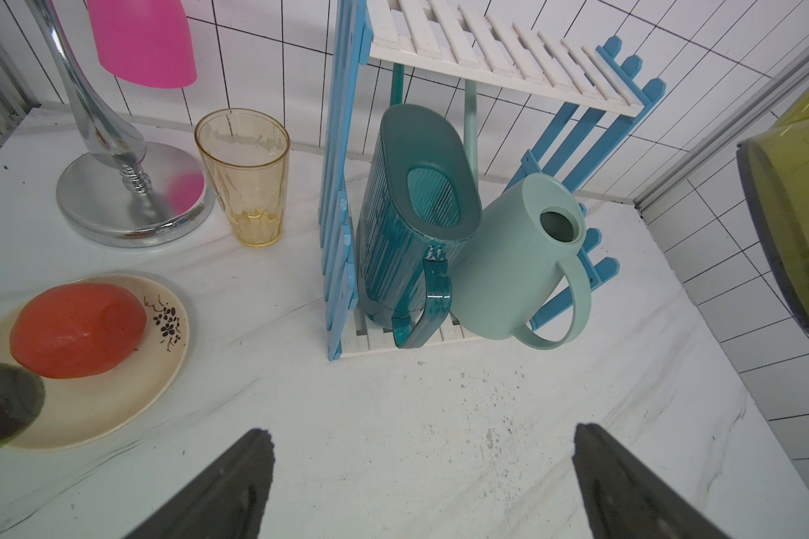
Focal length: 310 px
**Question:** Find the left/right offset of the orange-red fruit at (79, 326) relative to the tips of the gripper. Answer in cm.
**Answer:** Should be 26.4 centimetres to the left.

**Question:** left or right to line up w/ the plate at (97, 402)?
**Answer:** Pretty sure it's left.

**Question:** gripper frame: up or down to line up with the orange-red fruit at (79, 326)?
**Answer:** It's down.

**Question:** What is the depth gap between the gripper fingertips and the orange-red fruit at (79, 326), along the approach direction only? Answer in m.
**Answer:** Something like 0.138 metres.

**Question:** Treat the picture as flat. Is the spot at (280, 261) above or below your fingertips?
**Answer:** The spot at (280, 261) appears above the fingertips in the picture.

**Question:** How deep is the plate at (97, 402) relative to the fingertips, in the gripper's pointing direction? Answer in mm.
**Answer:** Looks like 131 millimetres.

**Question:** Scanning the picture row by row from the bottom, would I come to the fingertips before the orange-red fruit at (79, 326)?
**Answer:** Yes.

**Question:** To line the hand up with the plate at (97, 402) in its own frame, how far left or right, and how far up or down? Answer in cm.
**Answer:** Shift 27.5 centimetres to the left and 14.1 centimetres down.

